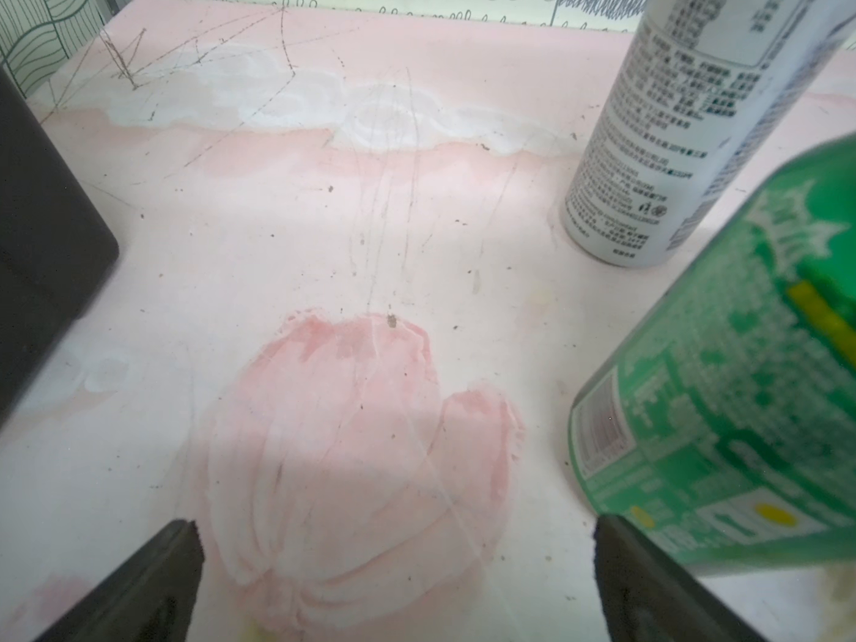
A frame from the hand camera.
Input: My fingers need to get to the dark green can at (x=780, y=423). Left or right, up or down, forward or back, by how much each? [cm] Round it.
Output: 7 centimetres right, 4 centimetres up, 1 centimetre back
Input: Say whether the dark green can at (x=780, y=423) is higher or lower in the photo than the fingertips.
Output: higher
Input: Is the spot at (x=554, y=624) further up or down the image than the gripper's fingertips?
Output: down
